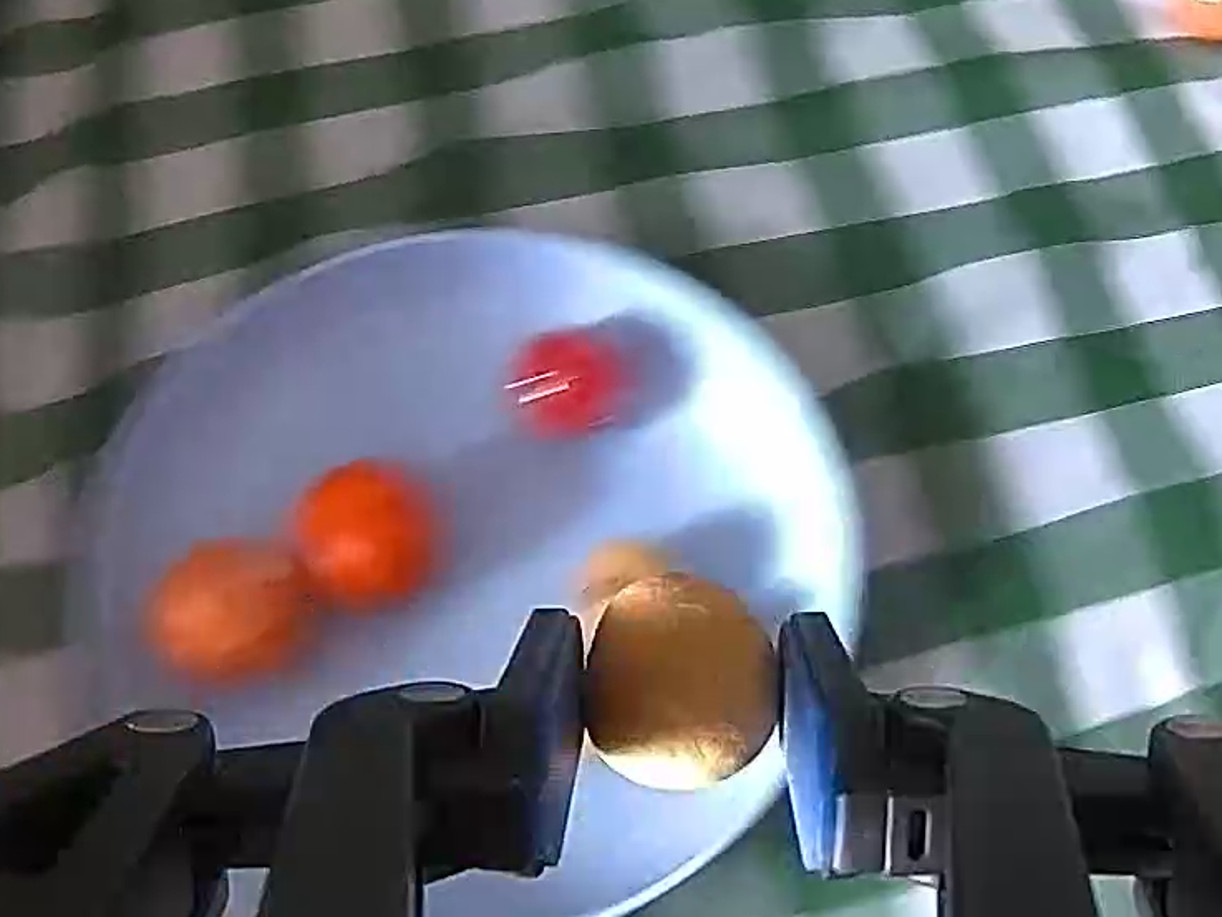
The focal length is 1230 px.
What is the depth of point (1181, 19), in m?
0.432
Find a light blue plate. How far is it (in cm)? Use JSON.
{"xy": [385, 354], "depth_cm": 34.7}
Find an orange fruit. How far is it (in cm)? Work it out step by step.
Location: (367, 526)
Opposite edges: (329, 471), (404, 596)
Apparent size = sqrt((404 - 329)**2 + (596 - 471)**2) = 146 px
Real size ~ 3.7 cm
Depth = focal length * real size / apparent size = 1230 * 3.7 / 146 = 31.2 cm
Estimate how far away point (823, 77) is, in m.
0.422
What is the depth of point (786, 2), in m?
0.436
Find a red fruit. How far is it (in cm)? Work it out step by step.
Location: (569, 377)
Opposite edges: (508, 383), (627, 383)
Apparent size = 627 - 508 = 119 px
Real size ~ 3.2 cm
Depth = focal length * real size / apparent size = 1230 * 3.2 / 119 = 33.1 cm
